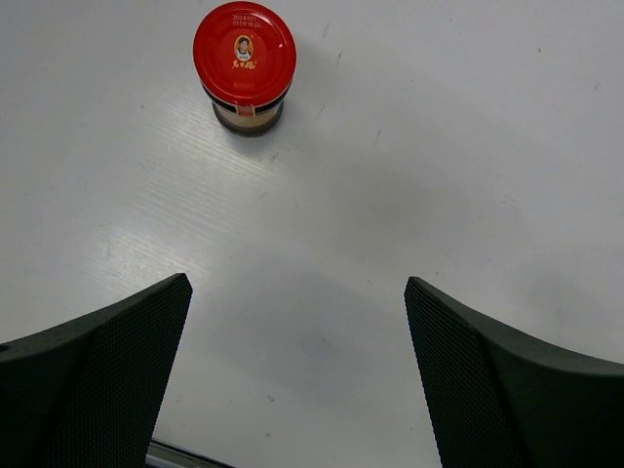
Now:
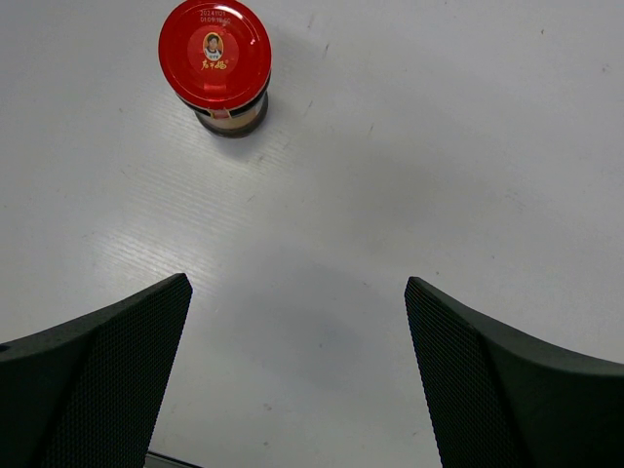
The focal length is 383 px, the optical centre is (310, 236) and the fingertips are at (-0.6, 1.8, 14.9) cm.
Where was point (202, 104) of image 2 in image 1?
[230, 100]
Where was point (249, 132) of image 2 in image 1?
[264, 131]
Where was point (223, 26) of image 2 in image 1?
[254, 30]
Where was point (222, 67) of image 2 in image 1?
[251, 67]
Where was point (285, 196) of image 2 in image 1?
[295, 195]
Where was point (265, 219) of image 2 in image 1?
[275, 216]
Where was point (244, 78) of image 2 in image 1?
[269, 79]
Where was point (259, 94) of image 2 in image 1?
[283, 94]
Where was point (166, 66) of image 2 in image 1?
[198, 62]
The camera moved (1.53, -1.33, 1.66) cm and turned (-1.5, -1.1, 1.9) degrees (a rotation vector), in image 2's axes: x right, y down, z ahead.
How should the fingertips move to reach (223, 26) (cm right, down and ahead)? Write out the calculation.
Match in image 1: (254, 30)
Lens distortion: small
Without the rotation = (254, 30) rotated by (1.5, 1.1, -1.9) degrees = (254, 19)
Disparity in x = 254 - 223 = 31 px
Pixels from centre = 254 - 310 = -56 px
Depth = (focal length · move right - pixels from centre · move ahead) / disparity = (383 · 1.53 - (-56) · 1.66) / 31 = (585.99 - (-92.96)) / 31 = 678.95 / 31 = 21.9 cm
Right of the camera = (x - centre x) · depth / focal length = (223 - 310) · 21.9 / 383 = -5.0 cm
Down from the camera = (y - centre y) · depth / focal length = (26 - 236) · 21.9 / 383 = -12.0 cm
From the fingertips = (right, down, depth) - fingertips = (-5.0, -12.0, 21.9) - (-0.6, 1.8, 14.9) = (-4.4, -13.8, 7.0) cm
Is that point where the fingertips would close? no
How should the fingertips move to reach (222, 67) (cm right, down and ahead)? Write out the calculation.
Match in image 1: (251, 67)
Lens distortion: small
Without the rotation = (251, 67) rotated by (1.5, 1.1, -1.9) degrees = (252, 57)
Disparity in x = 252 - 222 = 30 px
Pixels from centre = 252 - 310 = -58 px
Depth = (focal length · move right - pixels from centre · move ahead) / disparity = (383 · 1.53 - (-58) · 1.66) / 30 = (585.99 - (-96.28)) / 30 = 682.27 / 30 = 22.7 cm
Right of the camera = (x - centre x) · depth / focal length = (222 - 310) · 22.7 / 383 = -5.2 cm
Down from the camera = (y - centre y) · depth / focal length = (67 - 236) · 22.7 / 383 = -10.0 cm
From the fingertips = (right, down, depth) - fingertips = (-5.2, -10.0, 22.7) - (-0.6, 1.8, 14.9) = (-4.6, -11.8, 7.8) cm
Is that point where the fingertips would close? no
